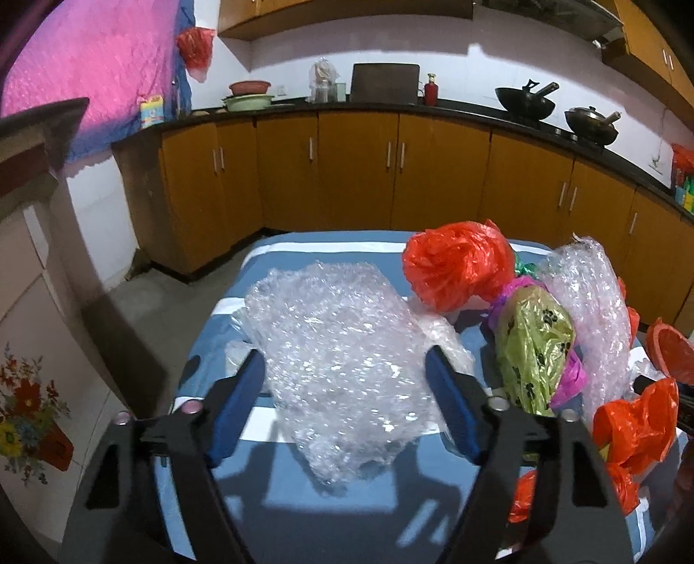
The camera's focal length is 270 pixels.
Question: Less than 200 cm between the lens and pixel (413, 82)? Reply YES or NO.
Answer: YES

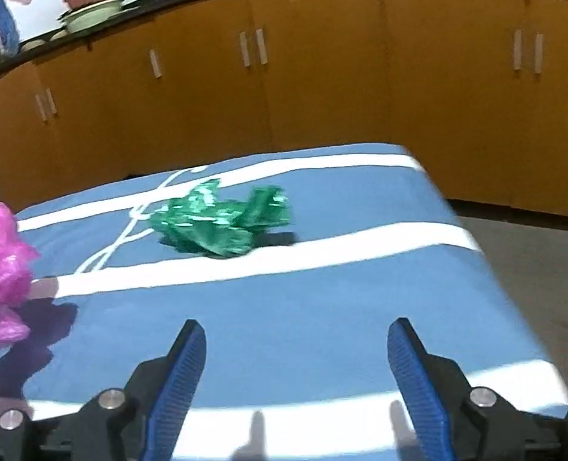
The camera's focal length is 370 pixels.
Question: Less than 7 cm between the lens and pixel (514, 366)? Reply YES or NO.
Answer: NO

